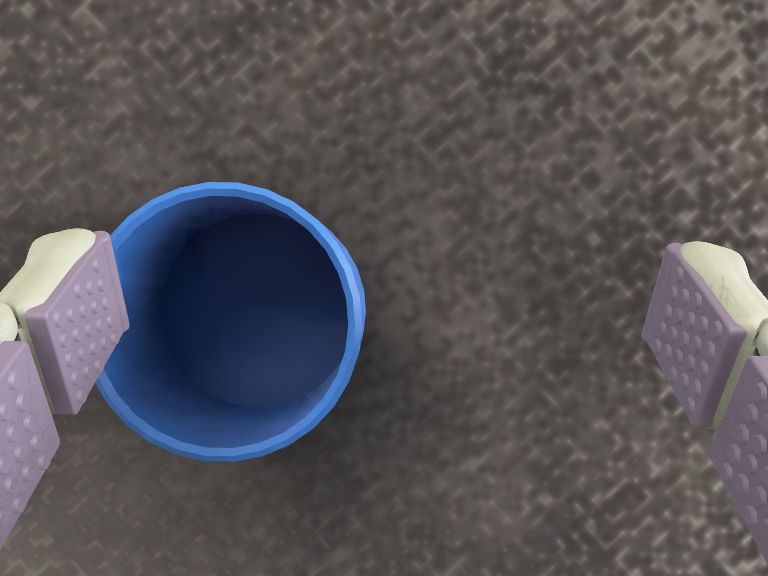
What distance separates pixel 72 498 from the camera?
8.07 inches

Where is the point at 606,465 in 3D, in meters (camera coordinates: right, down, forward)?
(0.066, 0.052, 0.206)

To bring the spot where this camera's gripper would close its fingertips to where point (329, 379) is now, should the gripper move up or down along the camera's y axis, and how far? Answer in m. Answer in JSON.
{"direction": "down", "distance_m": 0.026}

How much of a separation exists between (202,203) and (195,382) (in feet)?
0.20

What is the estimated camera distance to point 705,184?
20.5cm

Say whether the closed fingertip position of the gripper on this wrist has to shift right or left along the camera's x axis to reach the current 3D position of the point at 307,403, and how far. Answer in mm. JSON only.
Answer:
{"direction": "left", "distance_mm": 20}

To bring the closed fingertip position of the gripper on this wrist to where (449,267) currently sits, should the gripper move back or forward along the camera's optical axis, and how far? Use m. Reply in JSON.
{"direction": "forward", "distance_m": 0.064}

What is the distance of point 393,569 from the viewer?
20.6 cm

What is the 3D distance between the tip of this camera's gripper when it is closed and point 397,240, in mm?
65

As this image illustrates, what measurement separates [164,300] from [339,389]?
7.3cm

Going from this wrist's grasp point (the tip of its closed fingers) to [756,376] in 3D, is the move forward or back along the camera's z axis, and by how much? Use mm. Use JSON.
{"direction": "back", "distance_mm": 37}

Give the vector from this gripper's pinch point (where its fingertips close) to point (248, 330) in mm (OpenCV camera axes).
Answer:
(-40, 13, 61)

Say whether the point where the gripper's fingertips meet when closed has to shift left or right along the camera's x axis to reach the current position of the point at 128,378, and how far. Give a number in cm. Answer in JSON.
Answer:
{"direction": "left", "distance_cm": 6.1}

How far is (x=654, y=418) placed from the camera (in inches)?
8.11

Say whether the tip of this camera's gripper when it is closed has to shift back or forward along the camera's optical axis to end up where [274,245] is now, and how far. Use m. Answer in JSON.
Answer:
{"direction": "forward", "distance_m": 0.061}

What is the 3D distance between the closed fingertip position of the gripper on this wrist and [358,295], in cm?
1.6

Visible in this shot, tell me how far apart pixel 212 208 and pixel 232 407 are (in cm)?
5.8

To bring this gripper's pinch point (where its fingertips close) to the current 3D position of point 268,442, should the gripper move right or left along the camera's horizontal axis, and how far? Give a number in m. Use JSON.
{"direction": "left", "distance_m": 0.026}

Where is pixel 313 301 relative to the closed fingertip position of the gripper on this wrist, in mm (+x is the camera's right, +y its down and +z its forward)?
(-21, 5, 61)

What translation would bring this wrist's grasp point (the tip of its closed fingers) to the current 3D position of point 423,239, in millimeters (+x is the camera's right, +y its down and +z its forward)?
(11, -13, 64)
